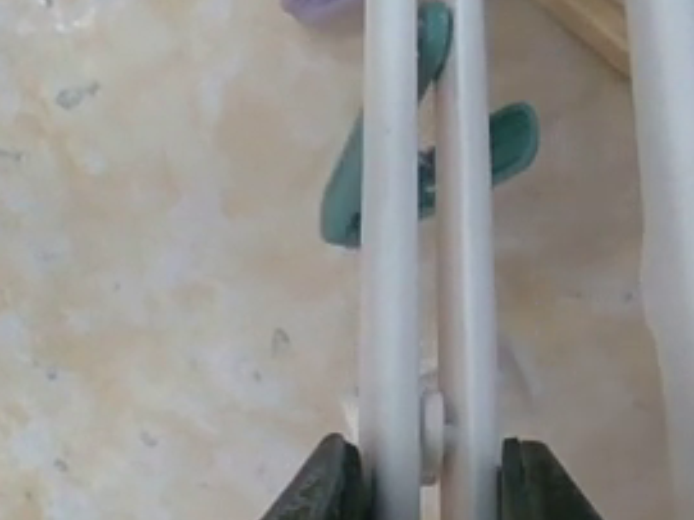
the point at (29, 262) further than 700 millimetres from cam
Nope
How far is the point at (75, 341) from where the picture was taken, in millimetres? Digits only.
274
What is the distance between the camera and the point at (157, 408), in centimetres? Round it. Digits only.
27
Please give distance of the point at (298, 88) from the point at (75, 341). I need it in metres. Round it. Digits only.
0.08
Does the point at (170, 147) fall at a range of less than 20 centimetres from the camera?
Nope
